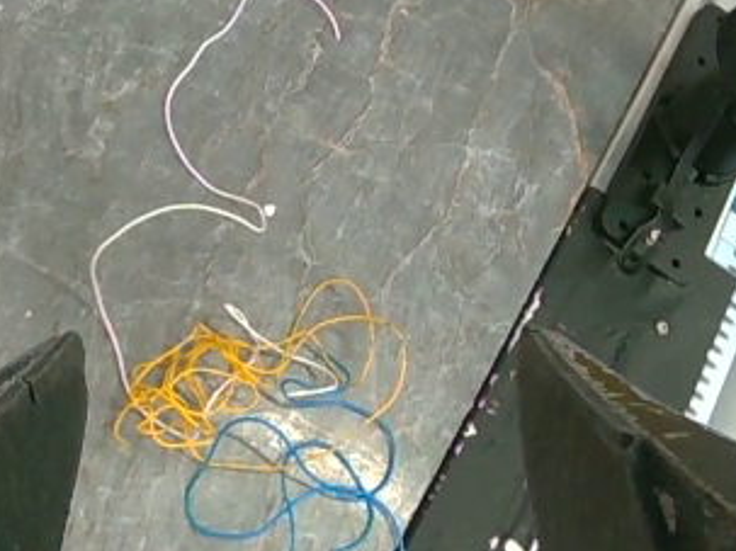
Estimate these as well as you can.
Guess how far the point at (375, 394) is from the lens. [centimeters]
50.8 centimeters
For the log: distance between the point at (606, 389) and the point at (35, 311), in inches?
15.3 inches
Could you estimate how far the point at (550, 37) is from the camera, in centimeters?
60.6 centimeters
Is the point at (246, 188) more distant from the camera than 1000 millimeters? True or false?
false
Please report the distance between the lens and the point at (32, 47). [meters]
0.488 meters
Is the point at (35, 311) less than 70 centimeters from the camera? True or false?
true
